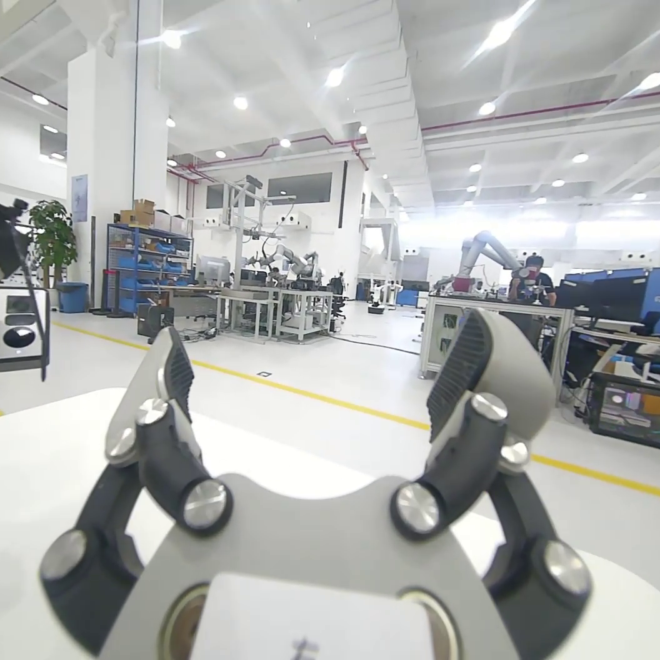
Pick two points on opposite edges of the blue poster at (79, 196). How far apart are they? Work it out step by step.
Real size: about 71.1 cm
Edge pixels: (79, 222), (80, 175)
Size in the image = sqrt((80 - 79)^2 + (222 - 175)^2) = 47 px
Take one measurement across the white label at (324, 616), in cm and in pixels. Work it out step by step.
Real size: about 3.4 cm
Edge pixels: (202, 616), (426, 616)
Size in the image = 426 - 202 = 224 px
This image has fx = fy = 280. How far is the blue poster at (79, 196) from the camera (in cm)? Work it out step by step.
Depth = focal length * real size / size in the image = 280 * 71.1 / 47 = 423.6 cm
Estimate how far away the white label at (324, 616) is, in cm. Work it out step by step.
Depth = focal length * real size / size in the image = 280 * 3.4 / 224 = 4.2 cm
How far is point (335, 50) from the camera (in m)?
3.652
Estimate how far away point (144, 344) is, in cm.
342.8
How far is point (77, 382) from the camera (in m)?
2.225
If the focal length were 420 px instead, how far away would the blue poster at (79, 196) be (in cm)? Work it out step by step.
Depth = focal length * real size / size in the image = 420 * 71.1 / 47 = 635.4 cm
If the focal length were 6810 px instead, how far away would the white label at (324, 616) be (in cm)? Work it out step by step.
Depth = focal length * real size / size in the image = 6810 * 3.4 / 224 = 103.4 cm
